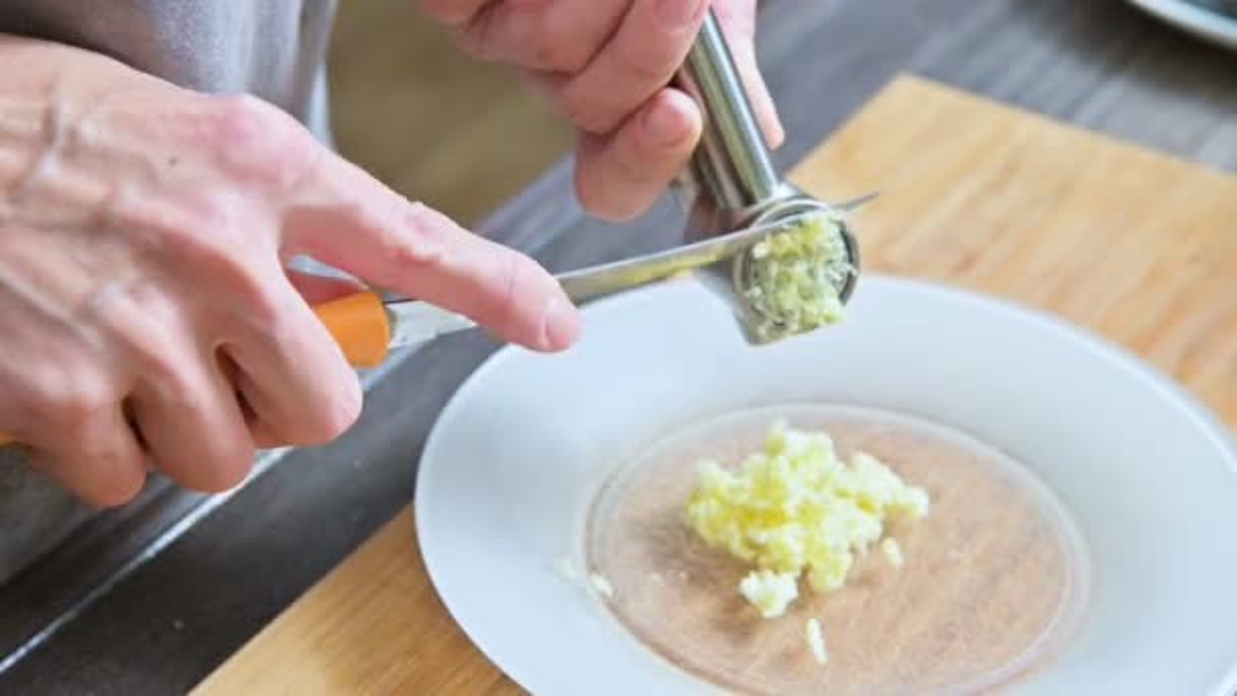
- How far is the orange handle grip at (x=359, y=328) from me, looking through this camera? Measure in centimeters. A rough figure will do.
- The orange handle grip at (x=359, y=328) sits about 61 cm away.
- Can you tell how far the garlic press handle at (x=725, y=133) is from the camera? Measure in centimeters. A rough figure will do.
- I'd estimate 68 cm.
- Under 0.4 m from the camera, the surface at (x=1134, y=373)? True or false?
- false
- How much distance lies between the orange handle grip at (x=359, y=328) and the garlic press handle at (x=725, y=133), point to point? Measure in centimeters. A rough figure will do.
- Just about 13 cm.
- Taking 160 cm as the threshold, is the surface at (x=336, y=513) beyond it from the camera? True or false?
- false
